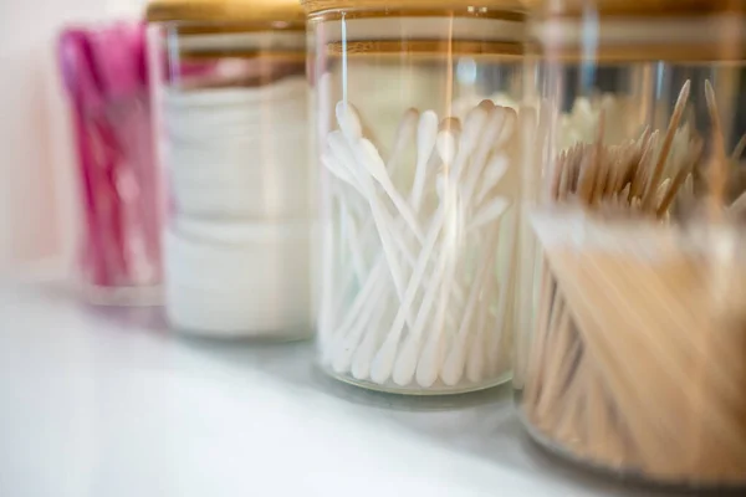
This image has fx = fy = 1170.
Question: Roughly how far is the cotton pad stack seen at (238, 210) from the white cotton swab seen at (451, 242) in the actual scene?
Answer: 80mm

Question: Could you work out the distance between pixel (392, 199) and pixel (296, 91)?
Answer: 63mm

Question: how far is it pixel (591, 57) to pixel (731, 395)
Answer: 87mm

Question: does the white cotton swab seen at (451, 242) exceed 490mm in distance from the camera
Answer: no

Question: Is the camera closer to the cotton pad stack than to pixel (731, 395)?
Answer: no

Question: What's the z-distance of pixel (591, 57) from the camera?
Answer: 286mm

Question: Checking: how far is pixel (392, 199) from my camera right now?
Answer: 316mm

